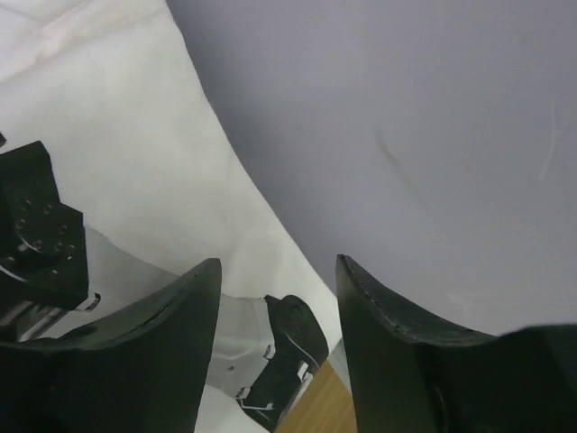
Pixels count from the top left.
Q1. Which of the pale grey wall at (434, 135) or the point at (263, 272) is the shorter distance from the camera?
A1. It looks like the pale grey wall at (434, 135) is nearer.

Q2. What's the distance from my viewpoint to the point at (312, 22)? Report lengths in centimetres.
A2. Roughly 14.1 centimetres from the viewpoint.

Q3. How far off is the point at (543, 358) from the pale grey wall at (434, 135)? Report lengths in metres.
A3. I get 0.125 metres.

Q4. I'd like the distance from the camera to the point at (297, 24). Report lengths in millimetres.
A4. Approximately 145 millimetres.

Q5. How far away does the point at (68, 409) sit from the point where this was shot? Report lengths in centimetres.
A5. The point at (68, 409) sits about 5.4 centimetres away.

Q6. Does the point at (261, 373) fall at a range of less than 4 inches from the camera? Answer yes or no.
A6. no

